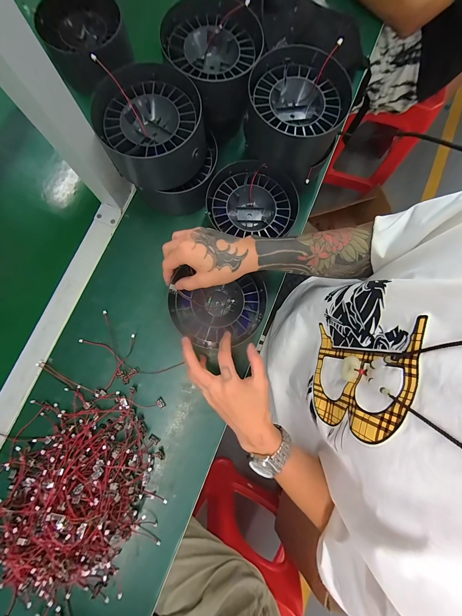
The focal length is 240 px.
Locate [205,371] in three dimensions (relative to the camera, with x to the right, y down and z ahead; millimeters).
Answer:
(-33, 81, 313)

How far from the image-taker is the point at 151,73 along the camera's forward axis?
331 mm

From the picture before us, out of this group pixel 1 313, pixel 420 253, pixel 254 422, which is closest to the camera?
pixel 420 253

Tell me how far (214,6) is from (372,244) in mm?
409

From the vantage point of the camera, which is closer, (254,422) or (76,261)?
(254,422)

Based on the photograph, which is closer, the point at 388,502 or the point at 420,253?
the point at 388,502

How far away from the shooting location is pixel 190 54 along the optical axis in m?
0.349

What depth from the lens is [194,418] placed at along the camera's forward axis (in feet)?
1.251

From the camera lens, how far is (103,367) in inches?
15.08

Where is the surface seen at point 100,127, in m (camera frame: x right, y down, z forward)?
(-0.171, -0.236, 0.320)

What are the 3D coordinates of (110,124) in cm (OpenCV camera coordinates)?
(-16.1, -24.6, 32.7)

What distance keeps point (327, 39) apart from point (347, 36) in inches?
1.87

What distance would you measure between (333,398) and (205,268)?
226 millimetres

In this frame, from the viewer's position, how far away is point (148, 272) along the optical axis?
411mm

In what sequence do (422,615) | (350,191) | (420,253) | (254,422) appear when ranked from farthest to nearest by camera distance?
(350,191) → (254,422) → (420,253) → (422,615)

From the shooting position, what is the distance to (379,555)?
0.187m

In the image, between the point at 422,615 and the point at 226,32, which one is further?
the point at 226,32

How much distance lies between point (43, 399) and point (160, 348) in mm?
192

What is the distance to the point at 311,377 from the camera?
357mm

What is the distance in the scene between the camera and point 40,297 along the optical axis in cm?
60.8

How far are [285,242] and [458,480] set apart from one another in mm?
266

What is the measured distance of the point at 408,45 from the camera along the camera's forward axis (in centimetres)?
68.2

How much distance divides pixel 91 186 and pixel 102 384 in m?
0.305
